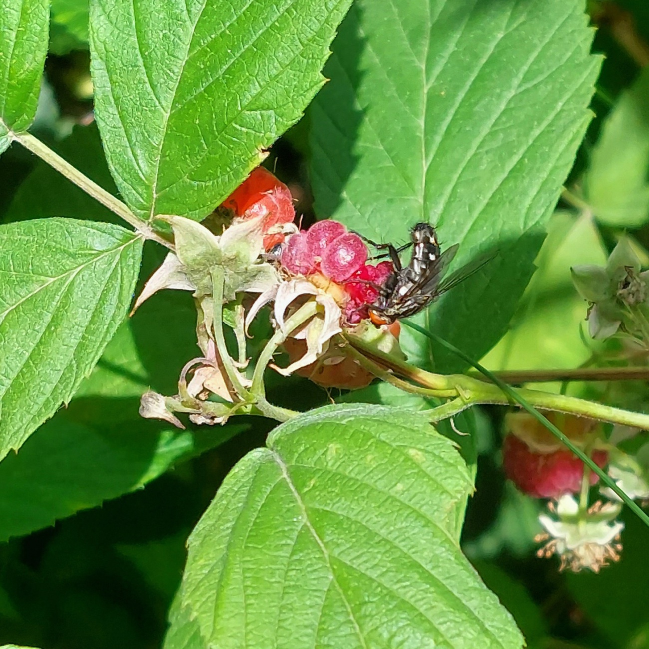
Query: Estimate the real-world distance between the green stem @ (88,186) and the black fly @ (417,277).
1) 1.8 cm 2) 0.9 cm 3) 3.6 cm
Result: 3) 3.6 cm
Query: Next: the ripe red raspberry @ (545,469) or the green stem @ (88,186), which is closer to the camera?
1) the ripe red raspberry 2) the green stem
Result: 2) the green stem
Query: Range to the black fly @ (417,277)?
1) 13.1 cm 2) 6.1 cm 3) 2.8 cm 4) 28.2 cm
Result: 1) 13.1 cm
